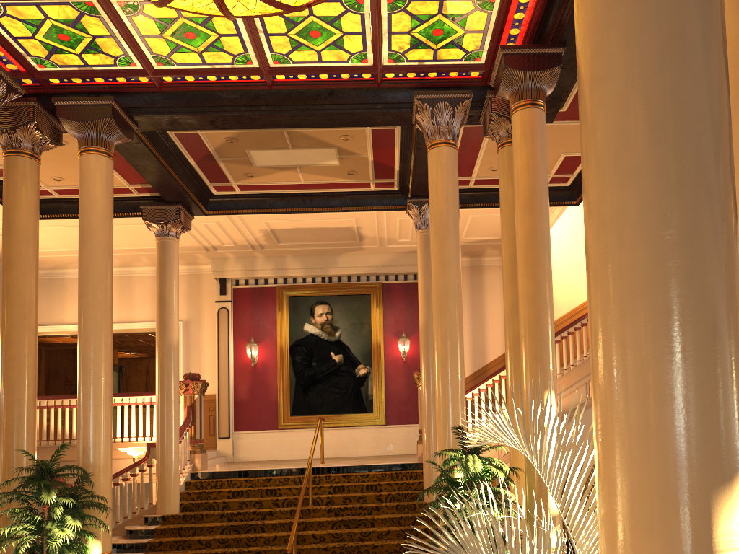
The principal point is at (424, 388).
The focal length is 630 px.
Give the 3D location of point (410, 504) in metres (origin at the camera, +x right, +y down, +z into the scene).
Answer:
(-0.10, 1.84, 9.97)

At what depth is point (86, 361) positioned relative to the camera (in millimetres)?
6830

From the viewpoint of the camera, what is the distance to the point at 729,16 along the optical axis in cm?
242

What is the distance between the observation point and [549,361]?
6.22 m

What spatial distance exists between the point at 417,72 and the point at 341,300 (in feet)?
27.6

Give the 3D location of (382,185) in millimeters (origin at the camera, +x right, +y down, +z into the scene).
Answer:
(-648, -3395, 10451)

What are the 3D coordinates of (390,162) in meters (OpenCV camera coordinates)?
(-0.48, -3.46, 9.59)

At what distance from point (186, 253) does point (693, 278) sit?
14444mm

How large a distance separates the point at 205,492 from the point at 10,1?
23.1ft

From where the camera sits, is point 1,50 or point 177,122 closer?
point 1,50

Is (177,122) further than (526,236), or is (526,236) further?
(177,122)

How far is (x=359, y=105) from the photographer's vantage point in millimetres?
7403

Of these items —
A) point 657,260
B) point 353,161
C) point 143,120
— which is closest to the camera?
point 657,260

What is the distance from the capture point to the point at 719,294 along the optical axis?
1.38 metres

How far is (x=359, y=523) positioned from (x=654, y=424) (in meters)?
8.62

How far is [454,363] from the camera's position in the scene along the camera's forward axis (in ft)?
23.0

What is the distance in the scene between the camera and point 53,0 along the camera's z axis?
5686 millimetres

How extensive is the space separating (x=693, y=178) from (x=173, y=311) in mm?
9908

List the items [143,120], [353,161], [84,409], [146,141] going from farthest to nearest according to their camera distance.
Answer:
[353,161], [146,141], [143,120], [84,409]

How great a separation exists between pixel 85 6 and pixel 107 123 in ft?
4.30

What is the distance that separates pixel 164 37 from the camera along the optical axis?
6358 millimetres

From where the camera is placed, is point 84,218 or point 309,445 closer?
point 84,218

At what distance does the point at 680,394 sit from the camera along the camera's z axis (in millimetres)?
1358
